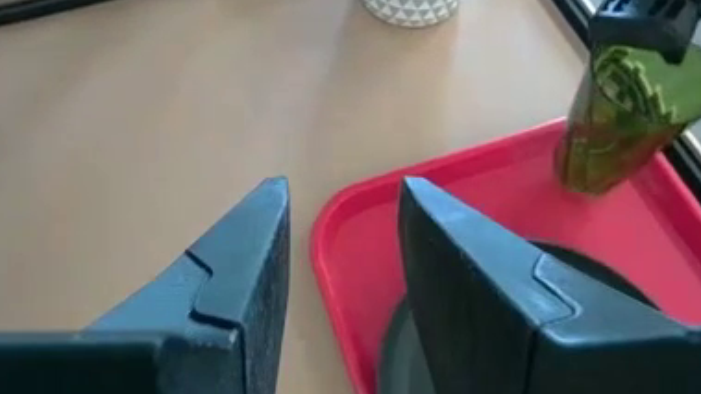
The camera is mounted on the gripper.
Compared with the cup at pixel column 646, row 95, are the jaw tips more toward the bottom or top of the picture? The jaw tips are closer to the bottom edge than the cup at pixel column 646, row 95.
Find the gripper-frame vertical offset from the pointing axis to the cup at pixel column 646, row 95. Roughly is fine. Go 8 centimeters down.
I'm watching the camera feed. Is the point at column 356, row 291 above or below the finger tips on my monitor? The point at column 356, row 291 appears below the finger tips in the image.
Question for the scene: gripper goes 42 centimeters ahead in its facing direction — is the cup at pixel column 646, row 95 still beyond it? no
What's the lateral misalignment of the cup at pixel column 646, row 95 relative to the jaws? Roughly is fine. Approximately 22 centimeters to the right.
